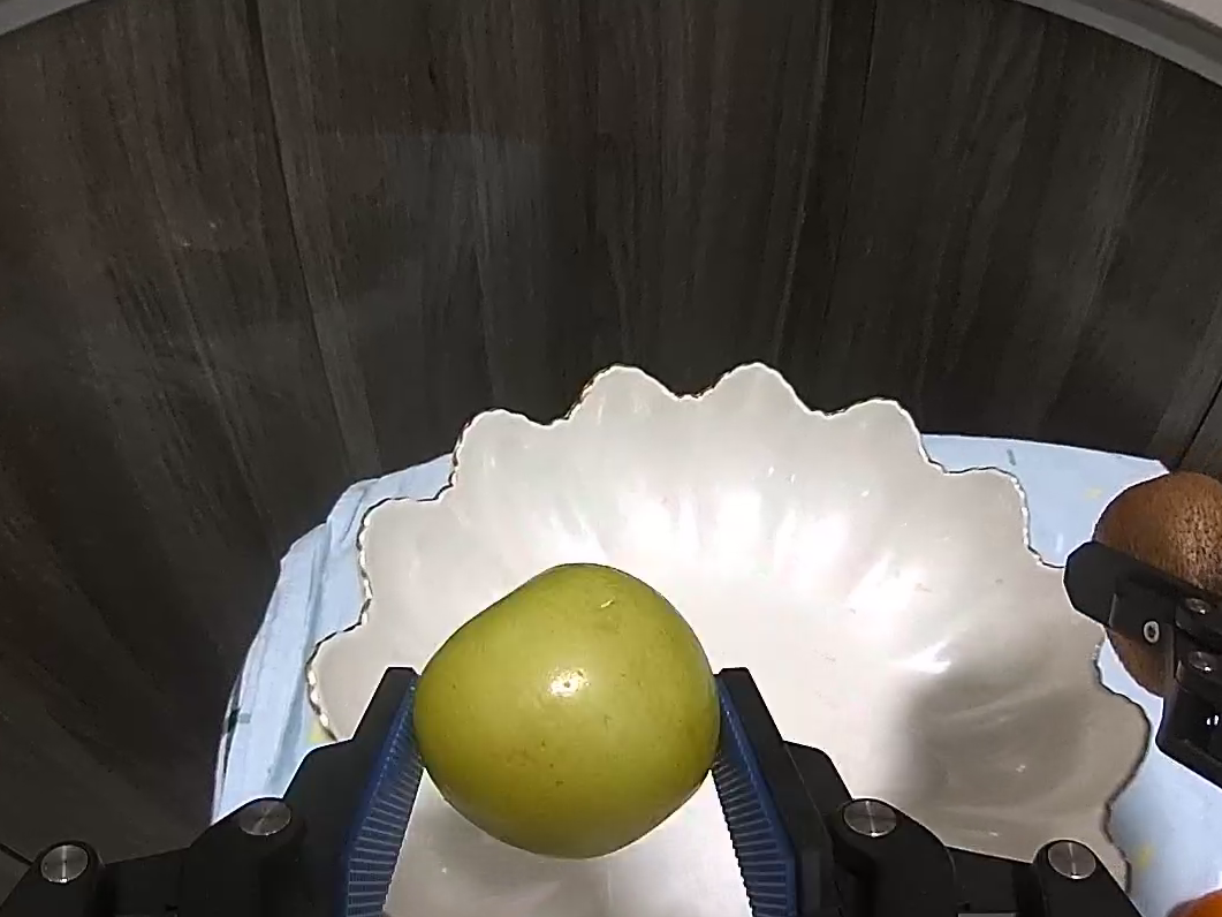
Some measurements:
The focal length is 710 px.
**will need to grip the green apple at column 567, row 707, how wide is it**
approximately 1.7 inches

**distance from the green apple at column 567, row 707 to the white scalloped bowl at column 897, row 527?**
approximately 9.7 inches

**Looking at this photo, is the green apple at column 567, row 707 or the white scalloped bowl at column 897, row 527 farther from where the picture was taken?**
the white scalloped bowl

